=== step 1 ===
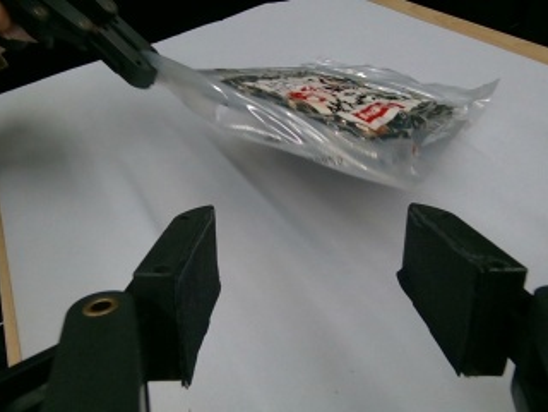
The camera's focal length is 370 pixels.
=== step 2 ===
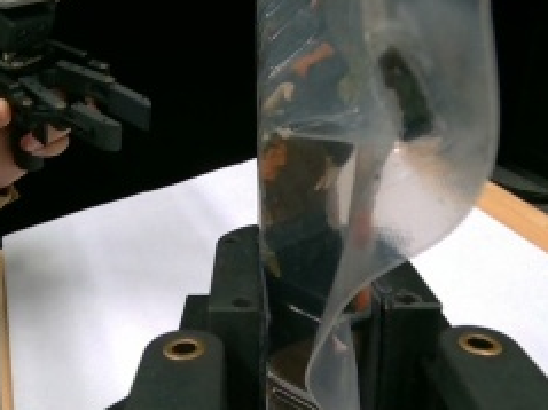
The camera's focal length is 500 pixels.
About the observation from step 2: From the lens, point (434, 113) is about 81 millimeters away.
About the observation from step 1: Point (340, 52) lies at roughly 429 millimeters from the camera.
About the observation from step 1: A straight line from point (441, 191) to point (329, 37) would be 280 millimeters long.
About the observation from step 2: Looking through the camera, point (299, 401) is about 86 millimeters away.
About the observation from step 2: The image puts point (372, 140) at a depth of 80 millimeters.
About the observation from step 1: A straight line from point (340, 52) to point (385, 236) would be 268 millimeters long.
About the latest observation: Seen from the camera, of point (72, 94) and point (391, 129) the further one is point (72, 94).
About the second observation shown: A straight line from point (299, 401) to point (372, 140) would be 47 millimeters long.
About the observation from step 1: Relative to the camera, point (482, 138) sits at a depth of 304 millimeters.
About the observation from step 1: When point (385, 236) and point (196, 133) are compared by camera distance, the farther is point (196, 133).
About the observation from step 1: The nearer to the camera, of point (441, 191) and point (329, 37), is point (441, 191).
